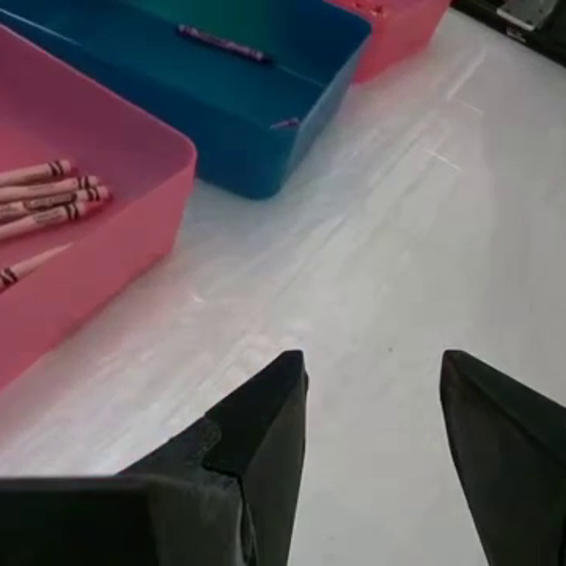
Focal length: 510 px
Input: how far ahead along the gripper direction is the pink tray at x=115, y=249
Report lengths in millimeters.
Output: 140
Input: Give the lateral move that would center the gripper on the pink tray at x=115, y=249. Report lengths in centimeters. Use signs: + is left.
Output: +11.2
